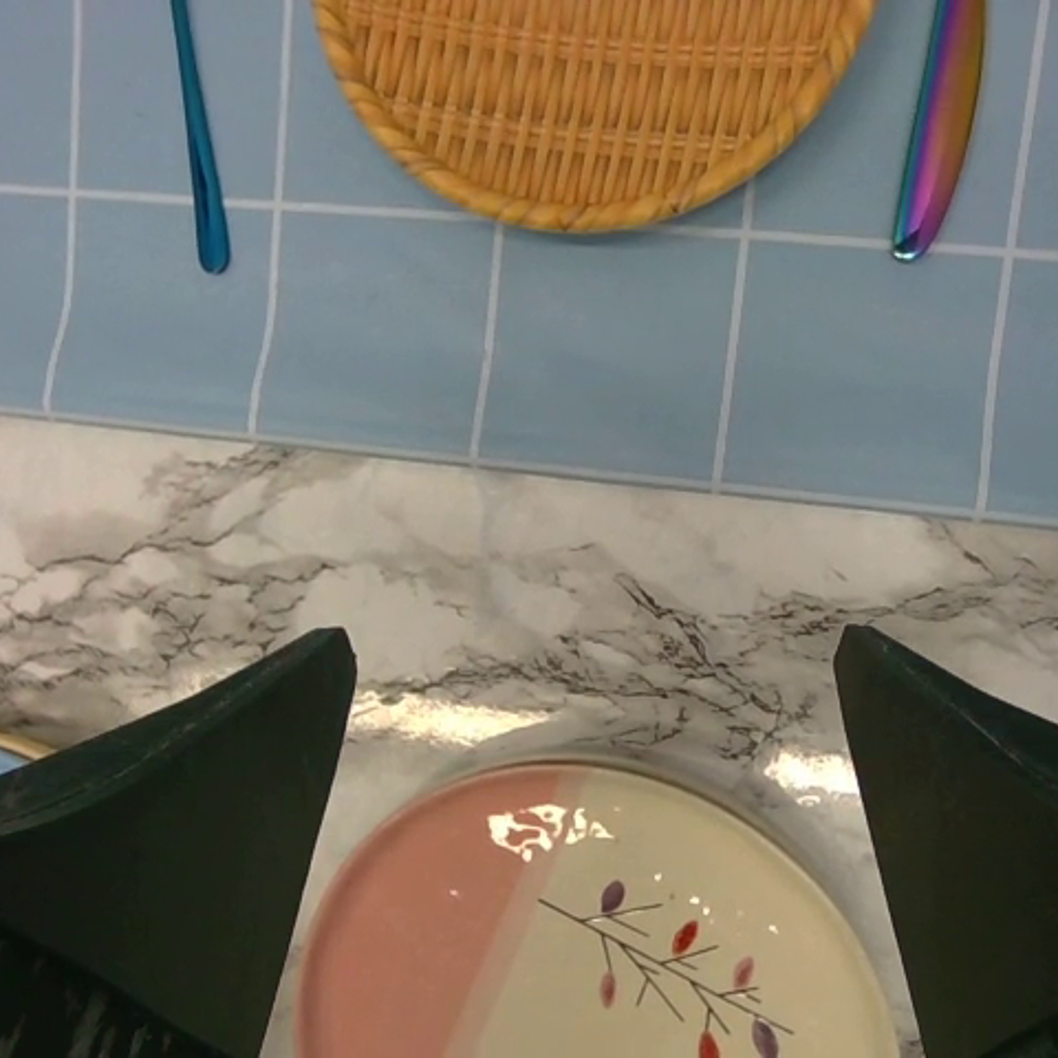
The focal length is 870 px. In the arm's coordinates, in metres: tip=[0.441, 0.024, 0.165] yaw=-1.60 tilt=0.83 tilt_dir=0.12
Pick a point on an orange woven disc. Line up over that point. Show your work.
Orange woven disc: at (558, 115)
Spot straight below the gripper: (677, 567)
Offset right in the picture ≈ -0.034 m
Offset up in the picture ≈ 0.146 m
Picture right, in the arm's axes = (cos(yaw), sin(yaw)) = (cos(-1.60), sin(-1.60)) = (-0.029, -1.000)
Picture up, in the arm's axes = (-sin(yaw), cos(yaw)) = (1.000, -0.029)
Move = offset right · picture right + offset up · picture up = -0.034 · (-0.029, -1.000) + 0.146 · (1.000, -0.029) = (0.147, 0.030) m
New position = tip + move = (0.441, 0.024) + (0.147, 0.030) = (0.588, 0.054) m
Length of the move = √(0.147² + 0.030²) = 0.150 m
Lined up before moving (within 0.02 m)? 0.150 ≥ 0.02, so no
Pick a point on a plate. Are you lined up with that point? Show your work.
Plate: at (543, 909)
Spot straight below the gripper: (677, 567)
Offset right in the picture ≈ -0.045 m
Offset up in the picture ≈ -0.115 m
Picture right, in the arm's axes = (cos(yaw), sin(yaw)) = (cos(-1.60), sin(-1.60)) = (-0.029, -1.000)
Picture up, in the arm's axes = (-sin(yaw), cos(yaw)) = (1.000, -0.029)
Move = offset right · picture right + offset up · picture up = -0.045 · (-0.029, -1.000) + (-0.115) · (1.000, -0.029) = (-0.114, 0.048) m
New position = tip + move = (0.441, 0.024) + (-0.114, 0.048) = (0.327, 0.072) m
Length of the move = √((-0.114)² + 0.048²) = 0.124 m
Lined up (within 0.02 m)? 0.124 ≥ 0.02, so no
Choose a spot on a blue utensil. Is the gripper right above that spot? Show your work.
Blue utensil: at (210, 219)
Spot straight below the gripper: (677, 567)
Offset right in the picture ≈ -0.165 m
Offset up in the picture ≈ 0.125 m
Picture right, in the arm's axes = (cos(yaw), sin(yaw)) = (cos(-1.60), sin(-1.60)) = (-0.029, -1.000)
Picture up, in the arm's axes = (-sin(yaw), cos(yaw)) = (1.000, -0.029)
Move = offset right · picture right + offset up · picture up = -0.165 · (-0.029, -1.000) + 0.125 · (1.000, -0.029) = (0.130, 0.161) m
New position = tip + move = (0.441, 0.024) + (0.130, 0.161) = (0.571, 0.185) m
Length of the move = √(0.130² + 0.161²) = 0.207 m
Lined up (within 0.02 m)? 0.207 ≥ 0.02, so no
